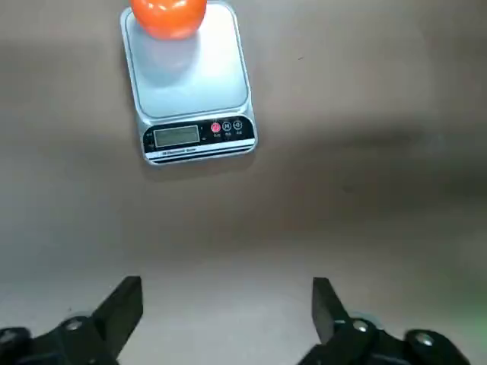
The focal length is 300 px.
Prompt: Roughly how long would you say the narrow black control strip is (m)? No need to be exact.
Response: 0.14

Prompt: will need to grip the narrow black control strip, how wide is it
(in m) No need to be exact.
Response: 0.03

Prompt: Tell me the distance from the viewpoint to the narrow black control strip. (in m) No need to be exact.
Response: 0.38

